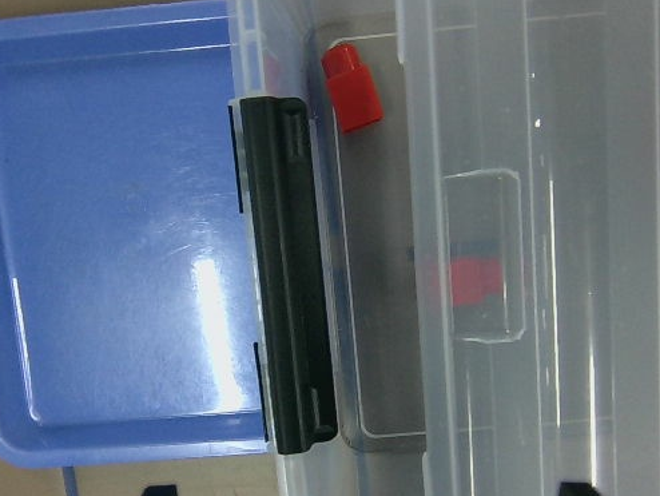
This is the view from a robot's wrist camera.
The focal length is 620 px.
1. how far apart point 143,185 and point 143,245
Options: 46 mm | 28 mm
46 mm
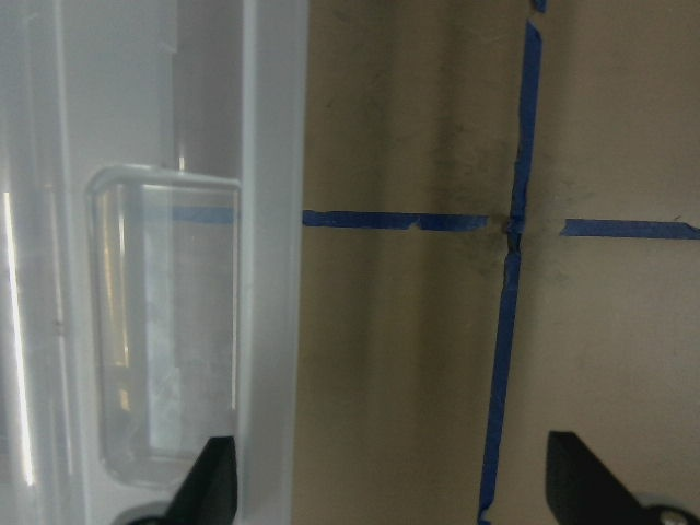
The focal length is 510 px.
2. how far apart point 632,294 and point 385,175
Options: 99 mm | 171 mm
171 mm
